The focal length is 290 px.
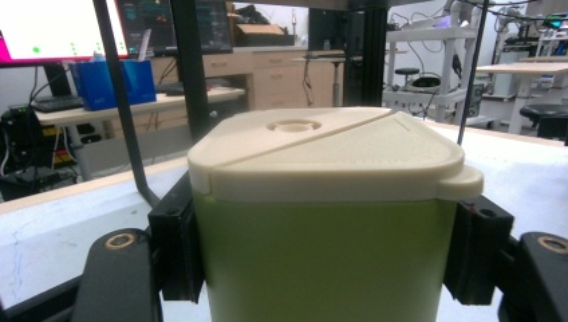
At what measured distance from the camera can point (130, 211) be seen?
294 mm

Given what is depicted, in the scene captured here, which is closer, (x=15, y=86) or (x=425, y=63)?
(x=15, y=86)

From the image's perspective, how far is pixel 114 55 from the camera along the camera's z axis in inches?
11.20

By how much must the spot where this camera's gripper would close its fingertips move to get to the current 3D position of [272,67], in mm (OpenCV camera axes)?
(-128, -934, 2762)

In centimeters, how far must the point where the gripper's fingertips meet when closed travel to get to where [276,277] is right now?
6.3

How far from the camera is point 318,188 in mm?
45

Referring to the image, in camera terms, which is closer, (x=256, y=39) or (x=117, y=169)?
(x=117, y=169)

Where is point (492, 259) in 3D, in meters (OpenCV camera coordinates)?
(0.048, 0.023, 0.067)

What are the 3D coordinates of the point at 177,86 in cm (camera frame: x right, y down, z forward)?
(-53.5, -37.5, 145.0)

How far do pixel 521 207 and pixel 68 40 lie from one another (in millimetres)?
1624

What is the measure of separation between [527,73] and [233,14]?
247.3 cm

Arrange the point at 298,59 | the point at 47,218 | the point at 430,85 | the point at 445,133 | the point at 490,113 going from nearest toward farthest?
the point at 47,218 < the point at 445,133 < the point at 430,85 < the point at 298,59 < the point at 490,113

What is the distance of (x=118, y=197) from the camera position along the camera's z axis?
32.2 centimetres

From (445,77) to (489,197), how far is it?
4.860 feet

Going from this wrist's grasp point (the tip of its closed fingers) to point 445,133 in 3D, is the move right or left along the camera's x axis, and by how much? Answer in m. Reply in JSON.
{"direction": "right", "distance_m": 0.272}

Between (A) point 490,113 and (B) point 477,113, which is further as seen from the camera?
(A) point 490,113

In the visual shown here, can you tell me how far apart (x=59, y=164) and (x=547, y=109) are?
3294 millimetres

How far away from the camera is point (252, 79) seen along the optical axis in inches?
109.01

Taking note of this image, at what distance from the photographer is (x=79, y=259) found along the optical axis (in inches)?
8.92

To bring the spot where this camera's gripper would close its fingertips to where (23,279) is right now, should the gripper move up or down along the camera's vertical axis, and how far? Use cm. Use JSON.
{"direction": "down", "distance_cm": 7.7}

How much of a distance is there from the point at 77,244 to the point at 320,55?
1.857 m

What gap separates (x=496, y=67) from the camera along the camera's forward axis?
234.7 cm

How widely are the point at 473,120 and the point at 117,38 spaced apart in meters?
3.084

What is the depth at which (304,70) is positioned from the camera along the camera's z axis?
3.050 metres

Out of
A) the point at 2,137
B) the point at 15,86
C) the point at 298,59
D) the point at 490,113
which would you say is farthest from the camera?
the point at 490,113

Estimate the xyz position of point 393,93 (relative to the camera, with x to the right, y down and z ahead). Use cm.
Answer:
(63.2, -39.8, 169.2)

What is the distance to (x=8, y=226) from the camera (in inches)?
10.87
